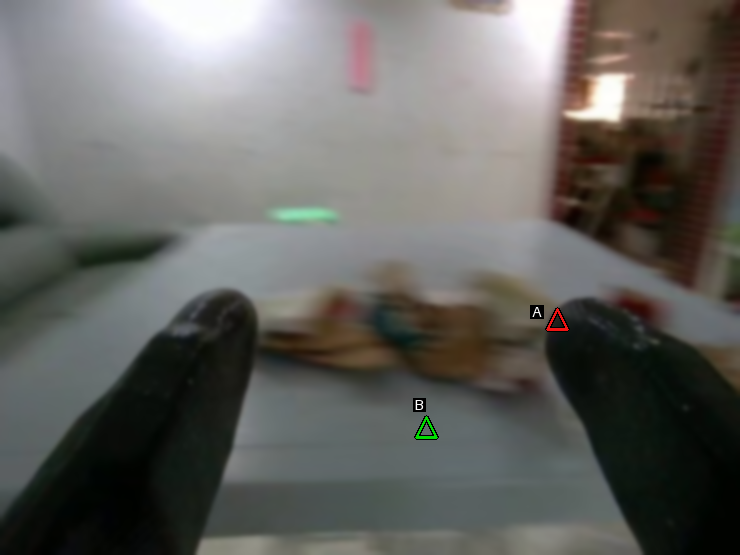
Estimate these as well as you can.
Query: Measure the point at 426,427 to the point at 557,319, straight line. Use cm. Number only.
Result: 26
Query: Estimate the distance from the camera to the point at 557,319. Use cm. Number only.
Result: 10
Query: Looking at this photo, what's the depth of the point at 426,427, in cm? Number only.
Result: 34
